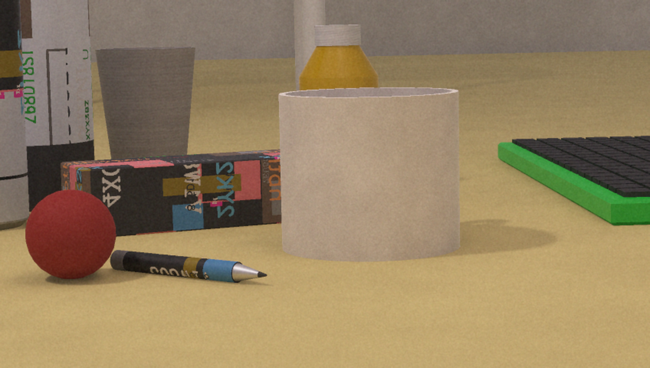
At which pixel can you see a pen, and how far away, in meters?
[183, 266], 0.636 meters

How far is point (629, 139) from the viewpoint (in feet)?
3.575

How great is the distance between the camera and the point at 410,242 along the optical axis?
67.5 cm

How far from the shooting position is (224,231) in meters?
0.776

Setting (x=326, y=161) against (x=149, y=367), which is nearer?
(x=149, y=367)

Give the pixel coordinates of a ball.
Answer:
(70, 234)

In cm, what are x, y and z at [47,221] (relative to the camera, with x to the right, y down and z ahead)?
(-12.0, 1.6, 62.4)

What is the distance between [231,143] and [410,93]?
0.589 metres

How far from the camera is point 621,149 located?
1.008 m

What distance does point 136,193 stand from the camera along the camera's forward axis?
0.767 metres

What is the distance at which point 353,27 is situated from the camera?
925 mm

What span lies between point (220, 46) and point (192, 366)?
3.530 meters

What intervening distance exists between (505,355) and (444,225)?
0.206 meters

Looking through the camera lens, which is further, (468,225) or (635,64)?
(635,64)

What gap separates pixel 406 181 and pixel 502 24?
3.391 meters

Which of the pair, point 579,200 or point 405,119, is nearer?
point 405,119

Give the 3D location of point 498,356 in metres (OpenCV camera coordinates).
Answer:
(0.058, 0.058, 0.483)

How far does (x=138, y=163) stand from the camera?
2.557ft

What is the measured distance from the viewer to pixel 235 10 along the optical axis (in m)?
3.962
